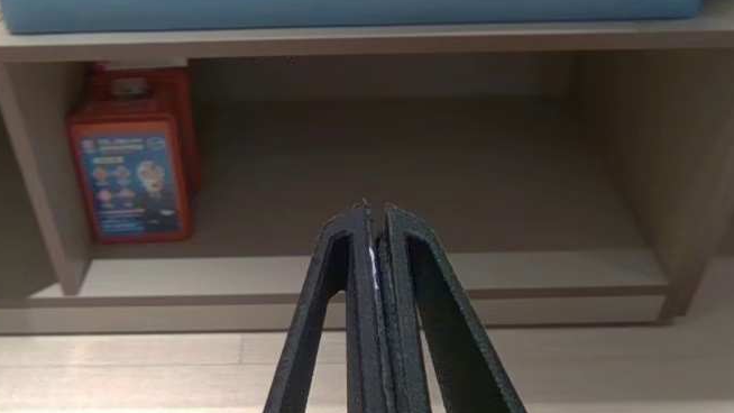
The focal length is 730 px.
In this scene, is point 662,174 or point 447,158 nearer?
point 662,174

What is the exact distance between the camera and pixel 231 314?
0.95m

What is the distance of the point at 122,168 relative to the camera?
3.050 ft

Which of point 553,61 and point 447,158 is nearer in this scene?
point 447,158

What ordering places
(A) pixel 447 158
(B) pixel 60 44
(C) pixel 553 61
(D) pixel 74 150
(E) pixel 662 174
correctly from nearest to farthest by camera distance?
(B) pixel 60 44
(D) pixel 74 150
(E) pixel 662 174
(A) pixel 447 158
(C) pixel 553 61

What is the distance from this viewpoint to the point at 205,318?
95.2 centimetres

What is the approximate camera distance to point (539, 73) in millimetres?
1320

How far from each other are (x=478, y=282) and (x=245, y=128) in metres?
0.50

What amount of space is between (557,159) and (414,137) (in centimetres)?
22.9

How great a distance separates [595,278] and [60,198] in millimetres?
693

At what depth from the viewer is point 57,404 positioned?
86.9cm

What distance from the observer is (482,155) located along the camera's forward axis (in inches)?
47.01

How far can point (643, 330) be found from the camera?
3.321ft

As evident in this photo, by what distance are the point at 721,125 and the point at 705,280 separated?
32.0 cm

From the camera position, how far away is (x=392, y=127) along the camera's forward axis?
125.2 centimetres

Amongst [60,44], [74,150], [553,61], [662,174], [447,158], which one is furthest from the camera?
[553,61]

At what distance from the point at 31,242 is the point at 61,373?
200mm

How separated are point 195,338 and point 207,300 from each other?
67 millimetres

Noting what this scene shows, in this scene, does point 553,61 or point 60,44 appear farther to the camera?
point 553,61

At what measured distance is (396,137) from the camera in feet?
4.03

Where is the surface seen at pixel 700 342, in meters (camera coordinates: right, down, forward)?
(0.445, 0.184, 0.998)

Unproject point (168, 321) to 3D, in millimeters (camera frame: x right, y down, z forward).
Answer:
(-264, 153, 951)

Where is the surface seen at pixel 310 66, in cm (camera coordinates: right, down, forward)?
(-9.9, -24.0, 128.0)
